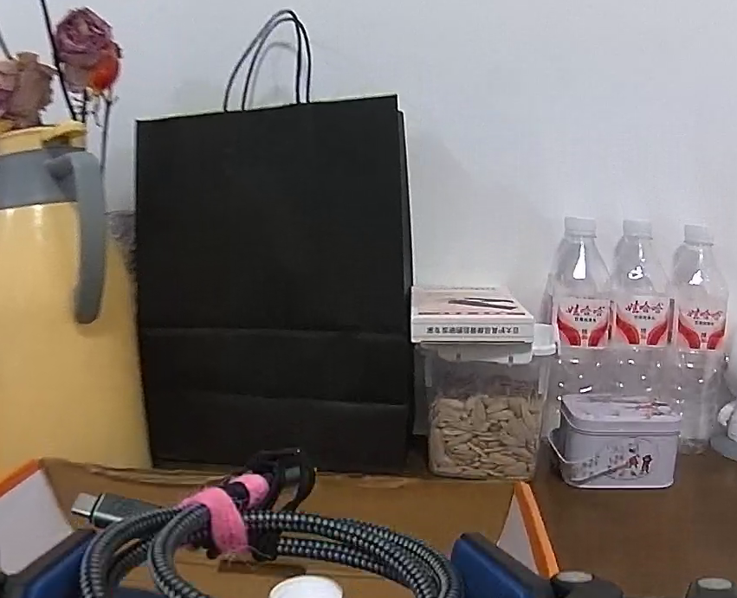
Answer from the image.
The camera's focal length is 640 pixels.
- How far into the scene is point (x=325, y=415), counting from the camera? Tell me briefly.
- Roughly 56.1cm.
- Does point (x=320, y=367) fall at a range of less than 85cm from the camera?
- yes
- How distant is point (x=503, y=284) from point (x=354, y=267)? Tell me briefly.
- Close to 17.9cm.
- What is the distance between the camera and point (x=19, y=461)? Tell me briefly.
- It's 44.7cm away.
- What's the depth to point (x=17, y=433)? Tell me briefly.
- The camera is 44.5cm from point (x=17, y=433).
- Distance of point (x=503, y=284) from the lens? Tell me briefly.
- 64.4cm.
